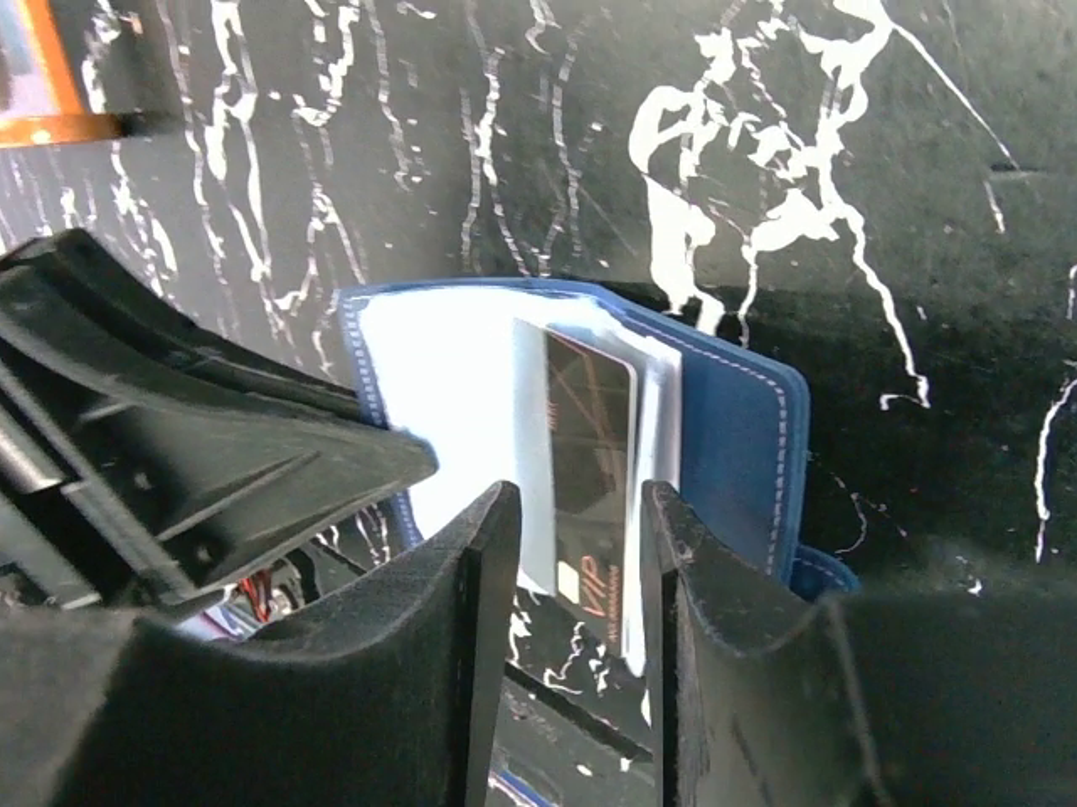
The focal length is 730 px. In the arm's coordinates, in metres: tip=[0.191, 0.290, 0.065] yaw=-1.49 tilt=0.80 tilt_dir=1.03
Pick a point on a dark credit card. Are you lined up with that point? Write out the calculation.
Dark credit card: at (589, 379)
Spot straight below the gripper: (713, 410)
Error right in the image ≈ -0.021 m
Error up in the image ≈ 0.012 m
Image right, in the arm's axes = (cos(yaw), sin(yaw)) = (cos(-1.49), sin(-1.49)) = (0.081, -0.997)
Image up, in the arm's axes = (-sin(yaw), cos(yaw)) = (0.997, 0.081)
Move = error right * image right + error up * image up = -0.021 * (0.081, -0.997) + 0.012 * (0.997, 0.081) = (0.010, 0.022) m
New position = tip + move = (0.191, 0.290) + (0.010, 0.022) = (0.201, 0.312) m
Distance to move = sqrt(0.010^2 + 0.022^2) = 0.024 m
Lined up (within 0.02 m)? 0.024 >= 0.02, so no
